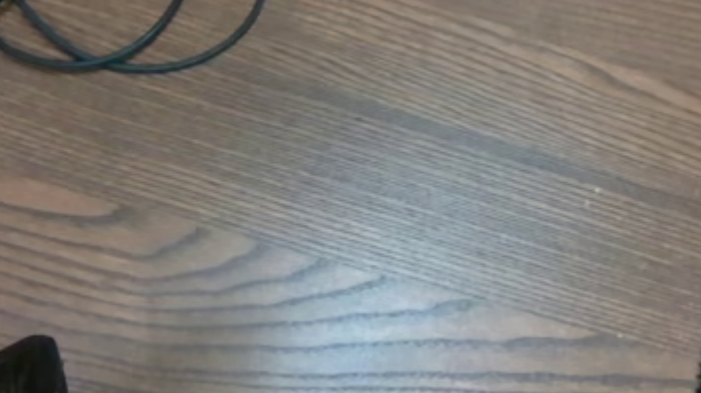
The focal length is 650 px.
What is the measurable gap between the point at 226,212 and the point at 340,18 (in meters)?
0.129

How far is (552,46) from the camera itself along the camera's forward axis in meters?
0.384

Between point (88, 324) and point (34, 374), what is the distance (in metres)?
0.236

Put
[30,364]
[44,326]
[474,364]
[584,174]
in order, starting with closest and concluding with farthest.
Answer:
1. [30,364]
2. [44,326]
3. [474,364]
4. [584,174]

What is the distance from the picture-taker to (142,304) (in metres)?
0.317

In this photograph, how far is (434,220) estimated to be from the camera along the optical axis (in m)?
0.346

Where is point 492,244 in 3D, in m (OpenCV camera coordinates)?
(0.076, 0.025, 0.347)

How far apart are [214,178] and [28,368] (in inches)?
9.80

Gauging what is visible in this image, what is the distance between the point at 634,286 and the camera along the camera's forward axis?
35.3 centimetres

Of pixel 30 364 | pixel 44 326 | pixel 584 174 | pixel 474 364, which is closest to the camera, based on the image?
pixel 30 364

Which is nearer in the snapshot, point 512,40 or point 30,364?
point 30,364

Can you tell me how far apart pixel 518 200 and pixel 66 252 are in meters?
0.231

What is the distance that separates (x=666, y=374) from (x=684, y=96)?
0.168m

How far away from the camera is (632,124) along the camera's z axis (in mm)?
378

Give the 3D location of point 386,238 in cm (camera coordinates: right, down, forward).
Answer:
(1.9, 2.1, 34.0)

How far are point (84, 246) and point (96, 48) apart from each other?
0.341ft

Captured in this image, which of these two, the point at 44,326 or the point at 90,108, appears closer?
the point at 44,326

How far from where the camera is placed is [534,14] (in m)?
0.388

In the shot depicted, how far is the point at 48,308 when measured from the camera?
311 millimetres

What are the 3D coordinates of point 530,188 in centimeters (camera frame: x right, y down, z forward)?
(10.1, -0.5, 35.8)

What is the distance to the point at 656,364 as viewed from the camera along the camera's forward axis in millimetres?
344

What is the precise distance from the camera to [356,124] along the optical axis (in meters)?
0.354

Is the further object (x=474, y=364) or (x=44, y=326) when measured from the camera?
(x=474, y=364)
